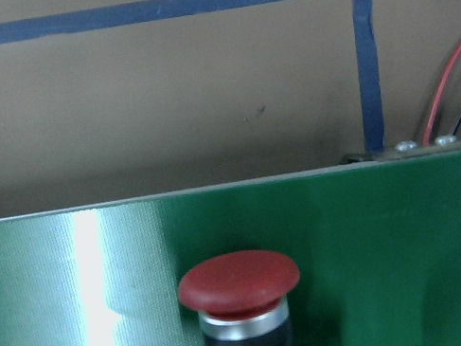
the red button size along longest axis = 4 cm
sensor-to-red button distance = 14 cm
